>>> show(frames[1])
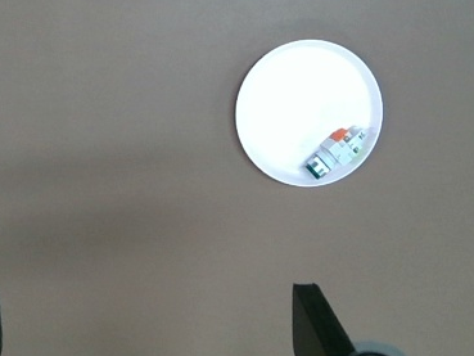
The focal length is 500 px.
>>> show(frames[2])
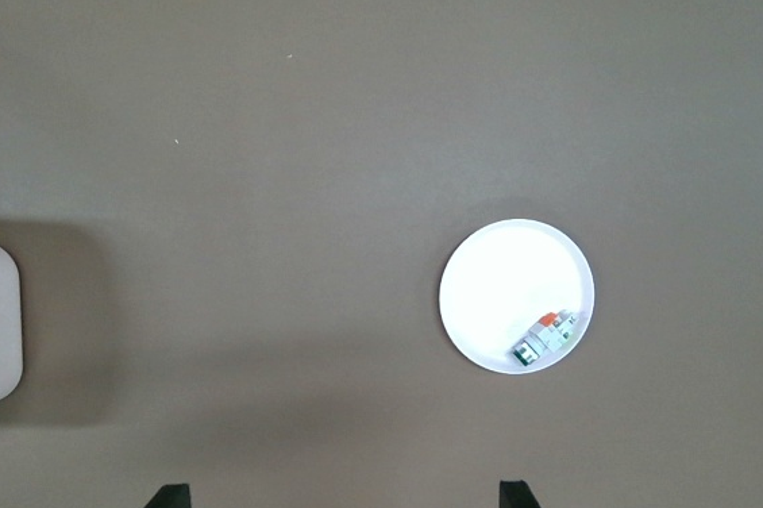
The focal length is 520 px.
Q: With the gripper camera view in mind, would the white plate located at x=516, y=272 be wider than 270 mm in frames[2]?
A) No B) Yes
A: A
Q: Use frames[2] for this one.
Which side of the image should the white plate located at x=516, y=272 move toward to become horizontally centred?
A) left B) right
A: A
